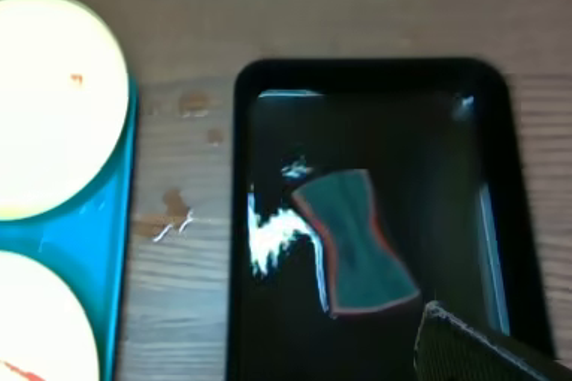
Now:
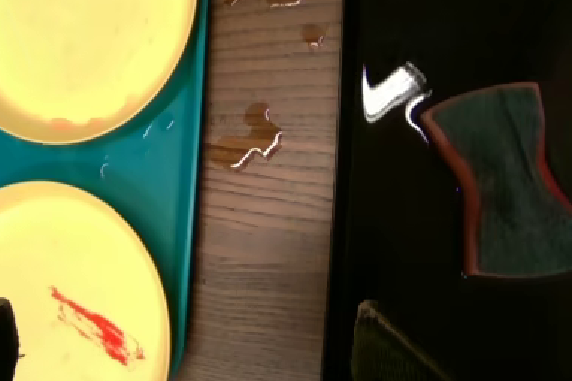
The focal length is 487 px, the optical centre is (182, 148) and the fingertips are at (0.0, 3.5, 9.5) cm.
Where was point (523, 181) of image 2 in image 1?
[360, 237]
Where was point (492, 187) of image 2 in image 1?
[341, 243]
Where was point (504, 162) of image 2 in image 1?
[346, 224]
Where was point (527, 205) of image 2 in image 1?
[365, 255]
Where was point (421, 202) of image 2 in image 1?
[296, 260]
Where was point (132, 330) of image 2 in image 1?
out of view
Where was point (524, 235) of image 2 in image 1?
[364, 278]
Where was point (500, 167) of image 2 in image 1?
[345, 229]
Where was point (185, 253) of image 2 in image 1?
[113, 311]
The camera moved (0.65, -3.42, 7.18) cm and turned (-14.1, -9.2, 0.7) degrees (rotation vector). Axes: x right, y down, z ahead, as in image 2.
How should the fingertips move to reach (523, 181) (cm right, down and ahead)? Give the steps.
In image 1: (360, 237)
Lens distortion: small
Without the rotation = (360, 237) rotated by (14.1, 9.2, -0.7) degrees = (452, 115)
Disparity in x = 452 − 523 = -71 px
Pixels from centre = 452 − 182 = 270 px
Depth = (focal length × move right − pixels from centre × move ahead) / disparity = (487 × 0.65 − 270 × 7.18) / (-71) = (316.55 − 1938.6) / (-71) = -1622.05 / (-71) = 22.8 cm
Right of the camera ≈ 16.2 cm
Down from the camera ≈ 1.6 cm
From the fingertips = (right, down, depth) − fingertips = (16.2, 1.6, 22.8) − (0.0, 3.5, 9.5) = (16.2, -1.9, 13.3) cm
If I closed now, would that point be between the fingertips? no
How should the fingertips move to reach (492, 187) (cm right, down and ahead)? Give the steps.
In image 1: (341, 243)
Lens distortion: small
Without the rotation = (341, 243) rotated by (14.1, 9.2, -0.7) degrees = (430, 121)
Disparity in y = 121 − 187 = -66 px
Pixels from centre = 121 − 148 = -27 px
Depth = (focal length × move down − pixels from centre × move ahead) / disparity = (487 × (-3.42) − (-27) × 7.18) / (-66) = (-1665.54 − (-193.86)) / (-66) = -1471.68 / (-66) = 22.3 cm
Right of the camera = (x − centre x) × depth / focal length = (492 − 182) × 22.3 / 487 = 14.2 cm
Down from the camera = (y − centre y) × depth / focal length = (187 − 148) × 22.3 / 487 = 1.8 cm
From the fingertips = (right, down, depth) − fingertips = (14.2, 1.8, 22.3) − (0.0, 3.5, 9.5) = (14.2, -1.7, 12.8) cm
If I closed now, would that point be between the fingertips? no
